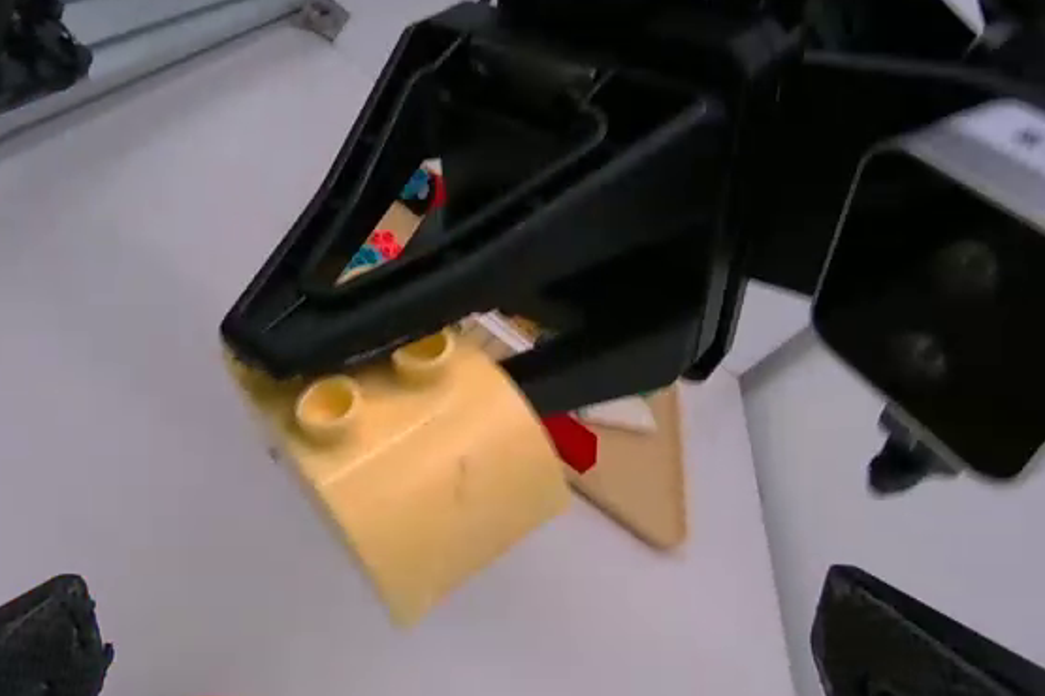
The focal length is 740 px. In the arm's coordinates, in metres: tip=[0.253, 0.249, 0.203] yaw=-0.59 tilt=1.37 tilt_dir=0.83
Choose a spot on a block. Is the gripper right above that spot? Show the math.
Block: pixel (443, 476)
Going straight down, the gripper lands at: (425, 636)
Gap right in the image ≈ -0.007 m (measured parallel to the ground, though from here the point appears right of the landing spot)
Gap up in the image ≈ 0.014 m
Image right, in the arm's axes = (cos(yaw), sin(yaw)) = (cos(-0.59), sin(-0.59)) = (0.831, -0.556)
Image up, in the arm's axes = (-sin(yaw), cos(yaw)) = (0.556, 0.831)
Move = gap right * image right + gap up * image up = -0.007 * (0.831, -0.556) + 0.014 * (0.556, 0.831) = (0.002, 0.016) m
Goal = tip + move = (0.253, 0.249) + (0.002, 0.016) = (0.255, 0.265) m
Length of the move = sqrt(0.002^2 + 0.016^2) = 0.016 m
Lined up (within 0.02 m)? 0.016 < 0.02, so yes
